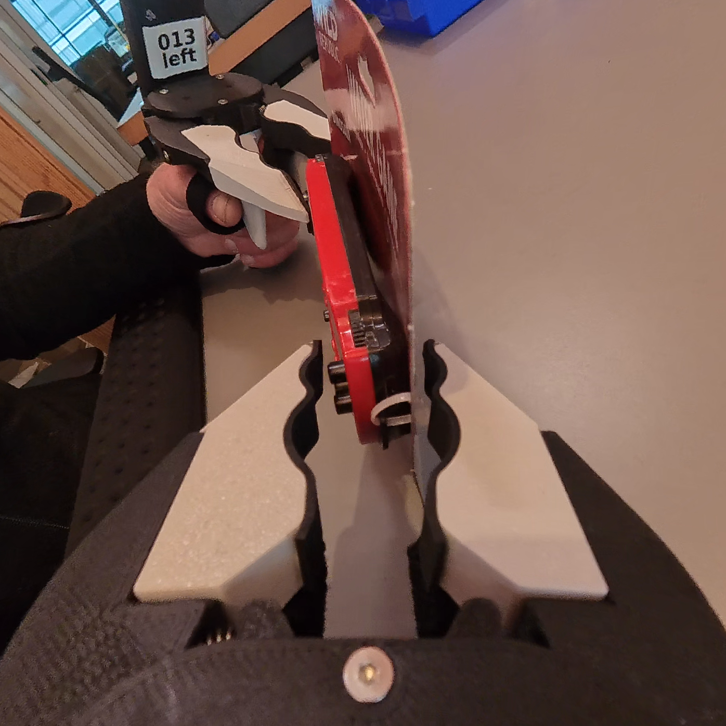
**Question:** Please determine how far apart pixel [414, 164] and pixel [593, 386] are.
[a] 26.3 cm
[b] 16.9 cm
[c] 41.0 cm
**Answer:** a

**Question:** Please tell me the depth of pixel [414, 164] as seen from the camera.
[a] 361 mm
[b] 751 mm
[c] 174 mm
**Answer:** a

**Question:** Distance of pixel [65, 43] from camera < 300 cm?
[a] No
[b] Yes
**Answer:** a

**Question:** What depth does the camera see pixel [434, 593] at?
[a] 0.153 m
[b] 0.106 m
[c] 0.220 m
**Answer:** a

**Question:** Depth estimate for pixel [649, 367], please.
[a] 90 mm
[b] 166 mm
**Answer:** b

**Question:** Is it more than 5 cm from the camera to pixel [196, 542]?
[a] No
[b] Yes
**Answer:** b

